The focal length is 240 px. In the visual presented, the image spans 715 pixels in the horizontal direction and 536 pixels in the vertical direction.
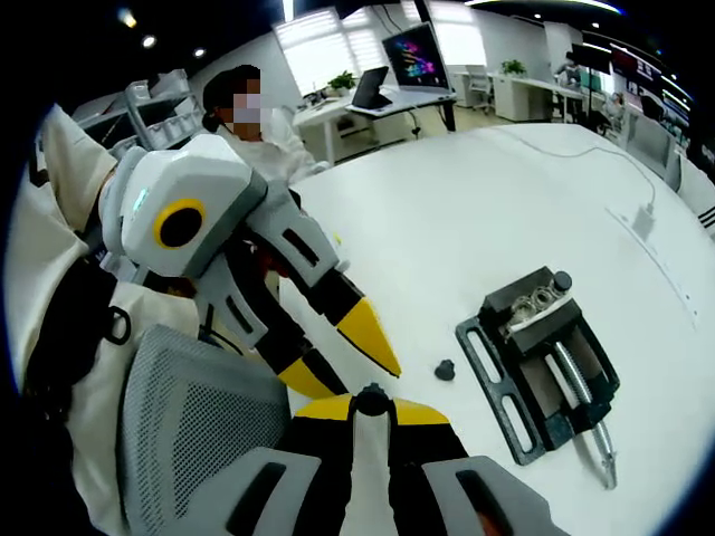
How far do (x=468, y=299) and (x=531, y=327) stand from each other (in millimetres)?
86

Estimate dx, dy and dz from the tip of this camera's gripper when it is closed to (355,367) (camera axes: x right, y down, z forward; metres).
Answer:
(-0.016, 0.022, 0.099)

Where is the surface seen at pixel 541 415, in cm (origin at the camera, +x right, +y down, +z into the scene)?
(13.7, 10.5, 12.8)

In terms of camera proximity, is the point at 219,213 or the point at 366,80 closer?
the point at 219,213

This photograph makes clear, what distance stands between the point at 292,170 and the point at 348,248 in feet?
2.208

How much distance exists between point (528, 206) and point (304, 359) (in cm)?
37.6

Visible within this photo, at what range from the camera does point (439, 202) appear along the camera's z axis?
1.153ft

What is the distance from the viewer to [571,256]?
225 mm

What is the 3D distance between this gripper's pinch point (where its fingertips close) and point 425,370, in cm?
9.5

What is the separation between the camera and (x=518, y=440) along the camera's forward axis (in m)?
0.135

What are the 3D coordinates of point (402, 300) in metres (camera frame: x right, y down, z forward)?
(0.038, 0.019, 0.259)

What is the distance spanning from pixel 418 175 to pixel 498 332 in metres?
0.348

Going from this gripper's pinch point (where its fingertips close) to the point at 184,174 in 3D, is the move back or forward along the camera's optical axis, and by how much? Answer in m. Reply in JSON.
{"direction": "back", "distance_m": 0.060}

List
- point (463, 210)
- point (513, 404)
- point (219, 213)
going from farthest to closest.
point (463, 210), point (513, 404), point (219, 213)

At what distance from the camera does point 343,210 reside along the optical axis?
0.405 metres

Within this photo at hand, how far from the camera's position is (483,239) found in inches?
11.08

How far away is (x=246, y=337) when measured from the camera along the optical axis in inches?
4.89

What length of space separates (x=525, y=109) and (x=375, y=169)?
375.4 cm

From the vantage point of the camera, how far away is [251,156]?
0.641m

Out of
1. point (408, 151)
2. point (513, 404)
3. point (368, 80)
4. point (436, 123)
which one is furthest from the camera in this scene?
point (436, 123)

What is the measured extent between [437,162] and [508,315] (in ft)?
1.277

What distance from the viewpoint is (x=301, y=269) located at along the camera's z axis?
12.2 centimetres

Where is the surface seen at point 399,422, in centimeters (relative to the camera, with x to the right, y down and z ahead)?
(1.2, 5.4, 8.0)

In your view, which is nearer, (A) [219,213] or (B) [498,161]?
(A) [219,213]

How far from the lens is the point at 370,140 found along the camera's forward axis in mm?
2831

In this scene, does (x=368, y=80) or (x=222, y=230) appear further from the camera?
(x=368, y=80)

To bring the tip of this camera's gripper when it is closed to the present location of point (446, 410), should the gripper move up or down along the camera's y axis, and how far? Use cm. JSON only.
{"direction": "down", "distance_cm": 4.8}
